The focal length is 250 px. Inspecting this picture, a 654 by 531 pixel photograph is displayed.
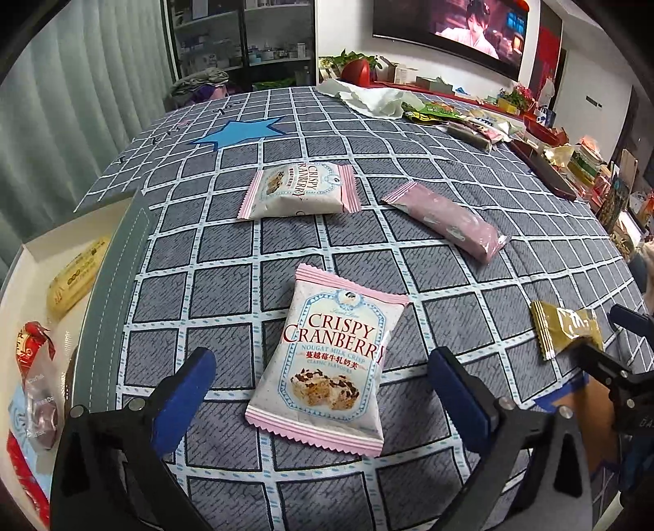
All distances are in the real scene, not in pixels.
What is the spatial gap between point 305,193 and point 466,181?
0.543 feet

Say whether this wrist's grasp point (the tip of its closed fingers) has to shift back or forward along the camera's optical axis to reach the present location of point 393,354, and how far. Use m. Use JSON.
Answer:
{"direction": "back", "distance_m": 0.020}

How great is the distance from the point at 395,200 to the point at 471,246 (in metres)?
0.064

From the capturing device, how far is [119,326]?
111 mm

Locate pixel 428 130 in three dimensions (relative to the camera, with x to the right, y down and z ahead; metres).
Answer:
(0.148, -0.204, 0.280)

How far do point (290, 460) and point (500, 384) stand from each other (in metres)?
0.108

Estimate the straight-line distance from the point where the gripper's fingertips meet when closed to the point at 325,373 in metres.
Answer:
0.038

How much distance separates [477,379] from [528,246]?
15.3cm

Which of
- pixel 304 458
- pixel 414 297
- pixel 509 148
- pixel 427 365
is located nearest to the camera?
pixel 304 458

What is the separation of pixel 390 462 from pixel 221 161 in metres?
0.267

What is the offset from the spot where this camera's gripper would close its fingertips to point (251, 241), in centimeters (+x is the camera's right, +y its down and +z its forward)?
(-4.4, -5.9, 2.4)

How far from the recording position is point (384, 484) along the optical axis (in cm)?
7.6

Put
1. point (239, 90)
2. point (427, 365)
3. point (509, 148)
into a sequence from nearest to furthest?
point (427, 365) < point (509, 148) < point (239, 90)

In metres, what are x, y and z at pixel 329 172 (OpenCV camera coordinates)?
(0.006, -0.076, 0.169)

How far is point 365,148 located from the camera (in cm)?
22.7

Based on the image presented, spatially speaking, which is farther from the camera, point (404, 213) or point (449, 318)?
point (404, 213)

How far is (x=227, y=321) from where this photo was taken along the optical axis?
0.121m

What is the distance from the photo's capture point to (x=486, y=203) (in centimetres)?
18.4

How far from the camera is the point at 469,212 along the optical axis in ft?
0.505

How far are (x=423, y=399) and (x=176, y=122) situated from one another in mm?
511

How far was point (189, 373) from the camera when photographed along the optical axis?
0.261 feet

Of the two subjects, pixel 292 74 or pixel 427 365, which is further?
pixel 292 74

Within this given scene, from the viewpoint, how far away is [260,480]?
0.252 feet

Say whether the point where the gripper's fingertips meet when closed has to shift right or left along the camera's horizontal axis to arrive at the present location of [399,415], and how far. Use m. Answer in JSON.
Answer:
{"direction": "right", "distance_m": 0.035}

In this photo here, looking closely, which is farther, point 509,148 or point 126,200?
point 509,148

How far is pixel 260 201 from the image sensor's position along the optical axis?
161 millimetres

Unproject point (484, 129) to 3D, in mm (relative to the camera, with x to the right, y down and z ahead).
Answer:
(246, -224, 268)
